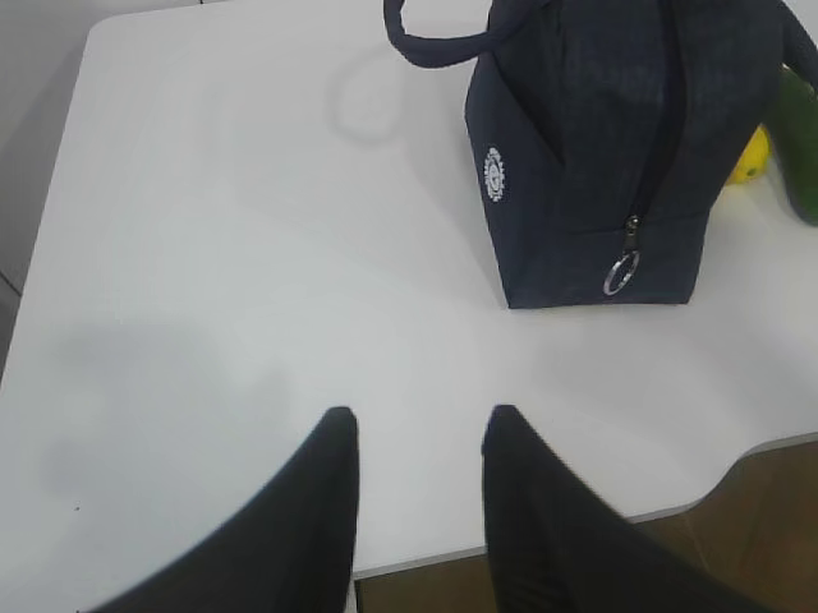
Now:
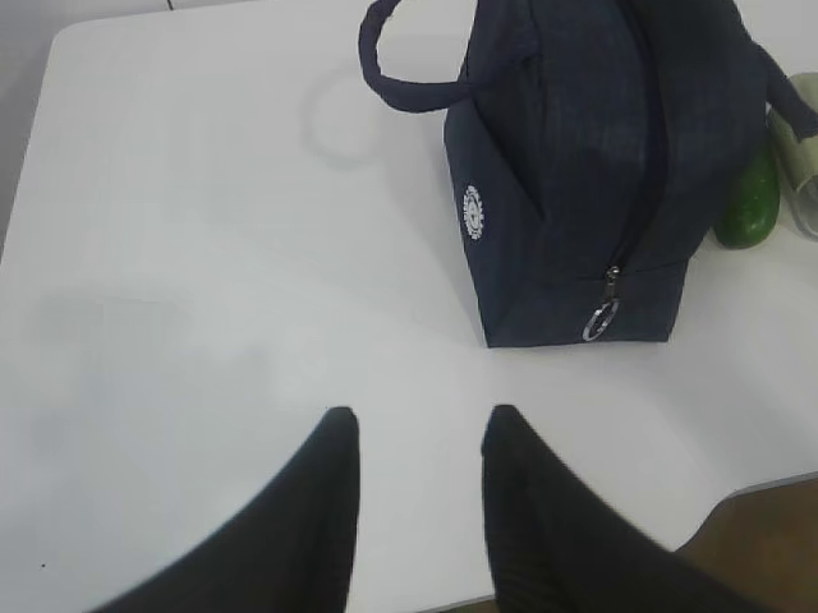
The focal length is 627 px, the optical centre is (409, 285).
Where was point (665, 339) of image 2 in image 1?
[685, 300]
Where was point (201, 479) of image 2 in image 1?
[229, 431]
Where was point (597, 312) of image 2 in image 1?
[617, 264]
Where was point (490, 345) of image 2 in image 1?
[510, 307]
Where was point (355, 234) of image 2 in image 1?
[378, 205]
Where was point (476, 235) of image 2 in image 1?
[497, 197]
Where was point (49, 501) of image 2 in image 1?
[83, 450]
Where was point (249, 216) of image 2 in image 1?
[275, 189]
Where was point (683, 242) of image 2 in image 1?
[702, 190]
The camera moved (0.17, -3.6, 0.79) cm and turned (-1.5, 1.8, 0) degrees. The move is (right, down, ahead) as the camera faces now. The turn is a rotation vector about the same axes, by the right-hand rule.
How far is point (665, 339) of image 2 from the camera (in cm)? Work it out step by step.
Match in image 1: (685, 300)
Lens distortion: small
Corrected for the turn = (685, 300) rotated by (1.5, -1.8, 0) degrees = (662, 283)
Shift in y = 283 - 339 = -56 px
Pixels from centre = 283 - 285 = -2 px
Depth = (focal length · move down - pixels from centre · move ahead) / shift = (627 · (-3.6) - (-2) · 0.79) / (-56) = (-2257.2 - (-1.58)) / (-56) = -2255.62 / (-56) = 40.3 cm
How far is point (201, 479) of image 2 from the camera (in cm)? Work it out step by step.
Match in image 1: (229, 431)
Lens distortion: small
Corrected for the turn = (229, 431) rotated by (1.5, -1.8, 0) degrees = (209, 415)
Shift in y = 415 - 479 = -64 px
Pixels from centre = 415 - 285 = 130 px
Depth = (focal length · move down - pixels from centre · move ahead) / shift = (627 · (-3.6) - 130 · 0.79) / (-64) = (-2257.2 - 102.7) / (-64) = -2359.9 / (-64) = 36.9 cm
